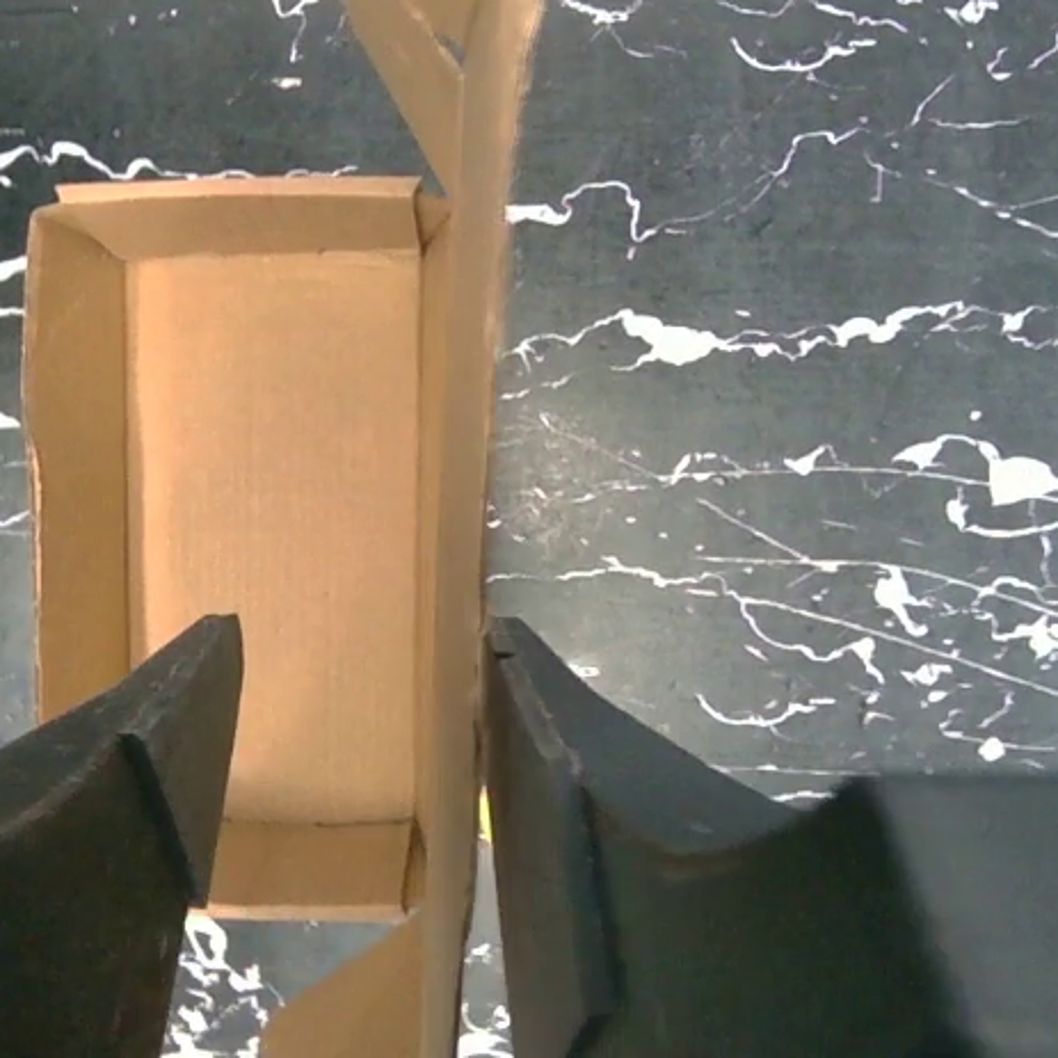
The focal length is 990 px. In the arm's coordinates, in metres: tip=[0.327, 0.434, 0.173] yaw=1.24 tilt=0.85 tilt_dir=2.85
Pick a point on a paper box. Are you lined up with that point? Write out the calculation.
Paper box: pixel (266, 314)
Going straight down, the gripper lands at: (393, 569)
Offset right in the image ≈ -0.036 m
Offset up in the image ≈ 0.075 m
Image right, in the arm's axes = (cos(yaw), sin(yaw)) = (cos(1.24), sin(1.24)) = (0.325, 0.946)
Image up, in the arm's axes = (-sin(yaw), cos(yaw)) = (-0.946, 0.325)
Move = offset right · image right + offset up · image up = -0.036 · (0.325, 0.946) + 0.075 · (-0.946, 0.325) = (-0.083, -0.010) m
New position = tip + move = (0.327, 0.434) + (-0.083, -0.010) = (0.244, 0.424) m
Distance to move = √((-0.083)² + (-0.010)²) = 0.084 m
Lined up (within 0.02 m)? 0.084 ≥ 0.02, so no
